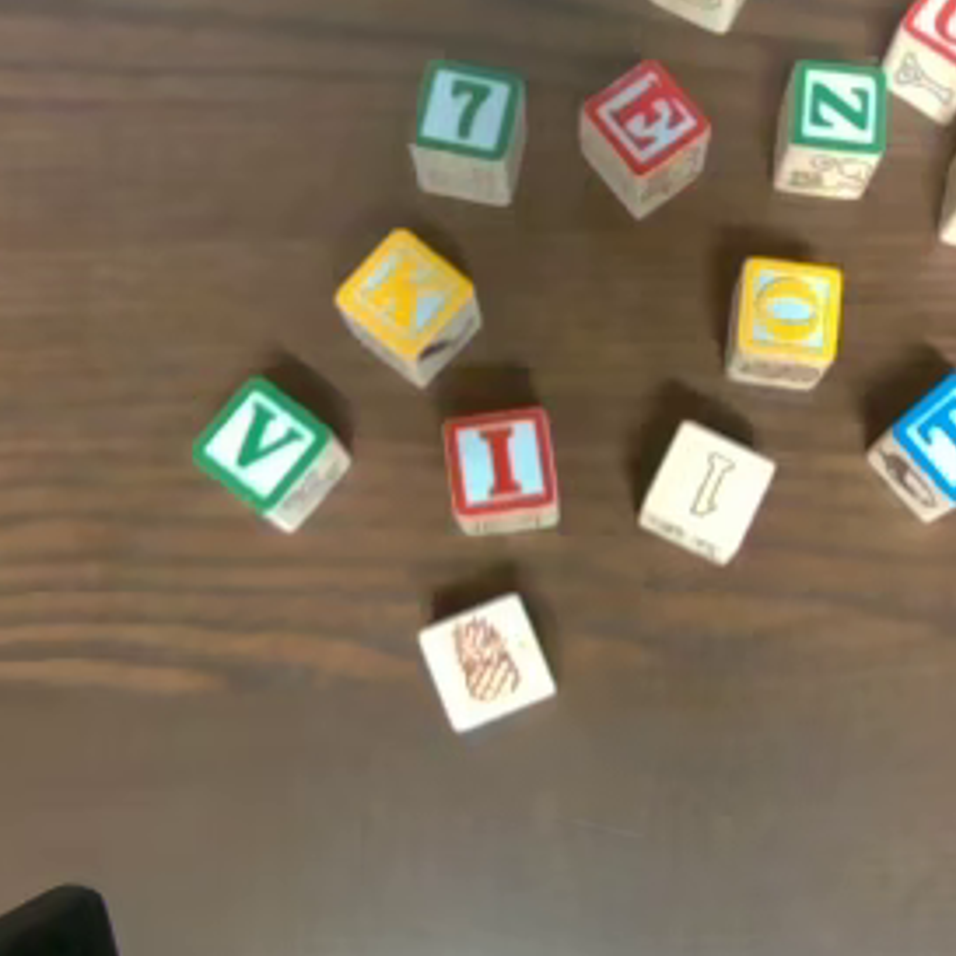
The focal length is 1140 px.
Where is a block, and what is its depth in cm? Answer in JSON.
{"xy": [411, 309], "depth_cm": 33.4}
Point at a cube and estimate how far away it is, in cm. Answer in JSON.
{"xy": [716, 478], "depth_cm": 33.2}
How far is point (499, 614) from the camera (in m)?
0.322
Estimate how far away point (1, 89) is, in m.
0.369
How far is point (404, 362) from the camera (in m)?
0.338
